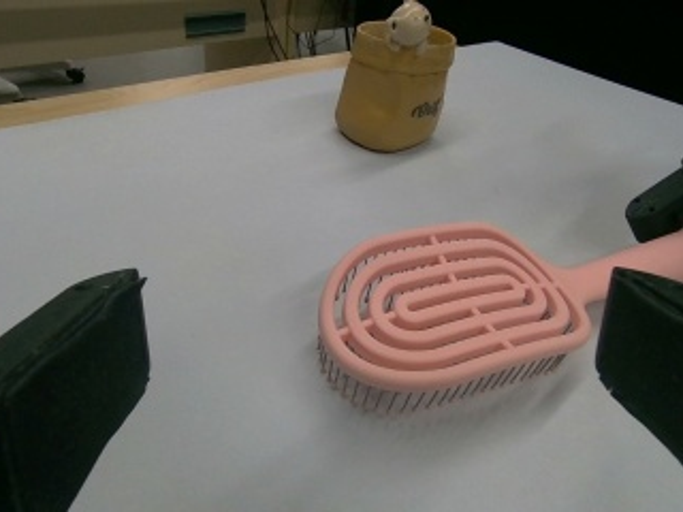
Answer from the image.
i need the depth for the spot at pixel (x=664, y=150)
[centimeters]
About 42.3 cm.

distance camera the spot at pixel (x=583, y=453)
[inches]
Depth: 7.1 in.

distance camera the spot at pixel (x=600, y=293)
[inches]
It's roughly 8.9 in from the lens.

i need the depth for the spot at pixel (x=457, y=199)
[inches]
12.5 in or so.

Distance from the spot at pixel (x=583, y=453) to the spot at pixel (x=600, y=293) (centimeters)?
About 8.1 cm, straight-line.

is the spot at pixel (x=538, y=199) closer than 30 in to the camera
yes

